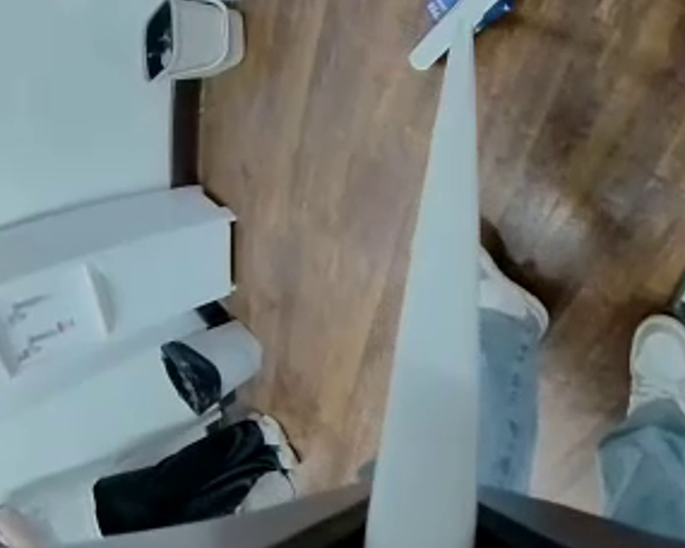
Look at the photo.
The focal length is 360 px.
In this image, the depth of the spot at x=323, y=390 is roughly 112 cm.
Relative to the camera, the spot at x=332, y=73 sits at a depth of 71 cm.
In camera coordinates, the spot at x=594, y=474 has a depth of 53 cm.
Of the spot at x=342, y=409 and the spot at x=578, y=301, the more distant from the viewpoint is the spot at x=342, y=409.
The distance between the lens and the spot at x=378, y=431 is 98 cm.
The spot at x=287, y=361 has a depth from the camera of 122 cm.
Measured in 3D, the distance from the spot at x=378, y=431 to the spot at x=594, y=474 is 60 cm.
